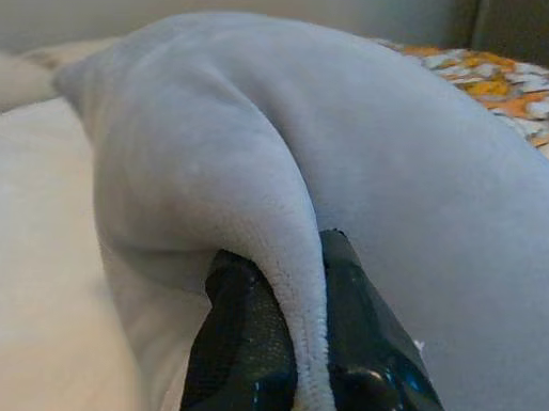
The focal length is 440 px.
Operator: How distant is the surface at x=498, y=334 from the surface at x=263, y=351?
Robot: approximately 5.7cm
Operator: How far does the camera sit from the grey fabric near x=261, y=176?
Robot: approximately 8.0cm
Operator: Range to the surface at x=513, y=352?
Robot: approximately 8.9cm
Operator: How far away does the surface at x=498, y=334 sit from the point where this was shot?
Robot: approximately 9.1cm
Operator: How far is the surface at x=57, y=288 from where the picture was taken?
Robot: approximately 48.0cm
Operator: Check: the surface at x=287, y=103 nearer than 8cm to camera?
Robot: nope
